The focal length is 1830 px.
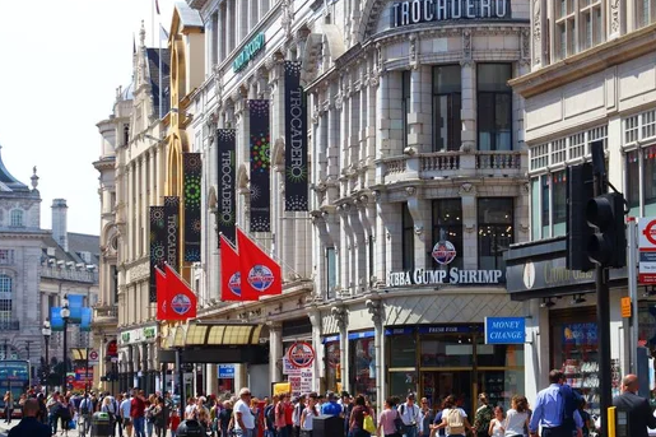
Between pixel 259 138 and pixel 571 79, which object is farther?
pixel 259 138

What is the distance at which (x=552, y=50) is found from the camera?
37.9 metres

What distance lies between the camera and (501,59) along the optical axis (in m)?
47.9

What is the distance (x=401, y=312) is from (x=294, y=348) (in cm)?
574

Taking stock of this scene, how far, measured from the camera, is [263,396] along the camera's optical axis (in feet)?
239

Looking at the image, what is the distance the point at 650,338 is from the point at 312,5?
2891 cm

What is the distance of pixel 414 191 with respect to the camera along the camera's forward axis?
48.7 meters

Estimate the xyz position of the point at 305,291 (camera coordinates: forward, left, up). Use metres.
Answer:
(61.72, 0.77, -2.45)

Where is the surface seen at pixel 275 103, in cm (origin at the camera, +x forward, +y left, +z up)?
(6692, 191, 419)

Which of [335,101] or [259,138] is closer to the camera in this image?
[335,101]

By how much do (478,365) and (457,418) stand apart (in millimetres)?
16198

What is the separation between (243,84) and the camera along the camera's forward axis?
73937 millimetres

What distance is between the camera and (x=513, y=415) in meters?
30.9

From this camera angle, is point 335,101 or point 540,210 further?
point 335,101

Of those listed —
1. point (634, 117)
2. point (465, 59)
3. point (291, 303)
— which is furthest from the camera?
point (291, 303)

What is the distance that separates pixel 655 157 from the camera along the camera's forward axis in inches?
1304

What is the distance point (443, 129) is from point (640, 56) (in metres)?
15.6

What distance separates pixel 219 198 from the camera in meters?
73.6

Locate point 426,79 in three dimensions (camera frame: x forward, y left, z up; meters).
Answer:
(48.86, -2.62, 3.71)

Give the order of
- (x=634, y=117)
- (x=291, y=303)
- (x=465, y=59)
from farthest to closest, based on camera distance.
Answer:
(x=291, y=303), (x=465, y=59), (x=634, y=117)

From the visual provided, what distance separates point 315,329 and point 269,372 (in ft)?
41.0

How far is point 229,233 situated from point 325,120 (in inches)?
675

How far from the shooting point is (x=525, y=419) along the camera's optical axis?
101ft
